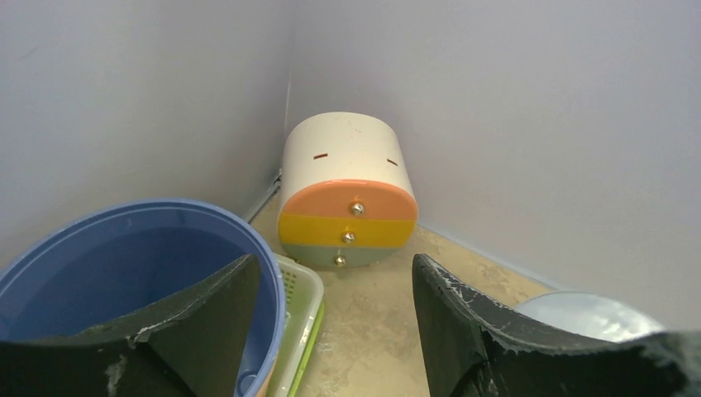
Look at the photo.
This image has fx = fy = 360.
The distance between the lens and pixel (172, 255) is 42.4 cm.
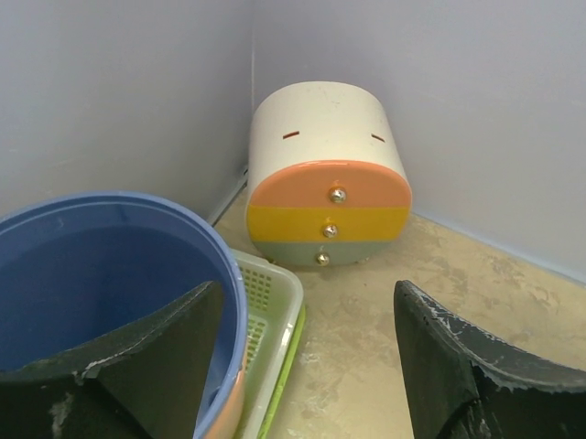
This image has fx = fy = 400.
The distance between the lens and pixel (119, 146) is 49.1 cm.
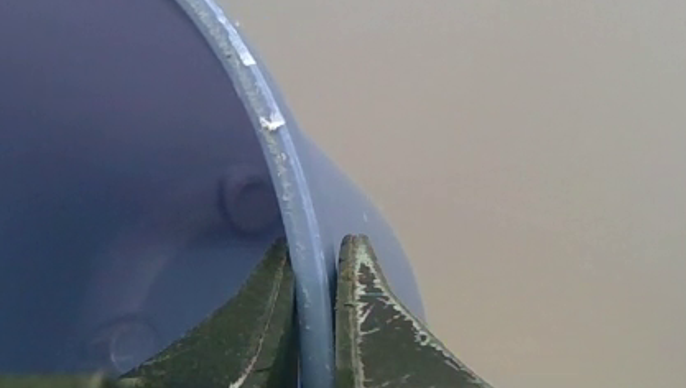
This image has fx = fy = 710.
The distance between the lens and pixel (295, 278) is 12.1 cm.
